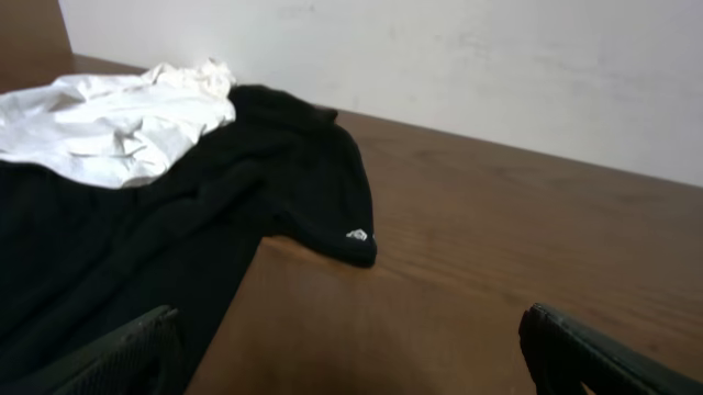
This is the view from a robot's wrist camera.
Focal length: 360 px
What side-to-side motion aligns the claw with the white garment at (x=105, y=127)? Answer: Around 25.0 cm to the left.
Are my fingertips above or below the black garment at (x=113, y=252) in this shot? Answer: In the shot, the fingertips are below the black garment at (x=113, y=252).
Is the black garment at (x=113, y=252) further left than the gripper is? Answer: Yes
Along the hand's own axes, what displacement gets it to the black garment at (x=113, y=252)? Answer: You'd move 17.9 cm to the left, 8.0 cm down and 14.7 cm forward.
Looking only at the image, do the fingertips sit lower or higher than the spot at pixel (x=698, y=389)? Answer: In the image, the fingertips appear higher than the spot at pixel (x=698, y=389).
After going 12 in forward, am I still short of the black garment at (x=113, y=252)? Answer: No
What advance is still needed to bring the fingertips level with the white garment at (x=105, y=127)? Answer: 27.9 cm.
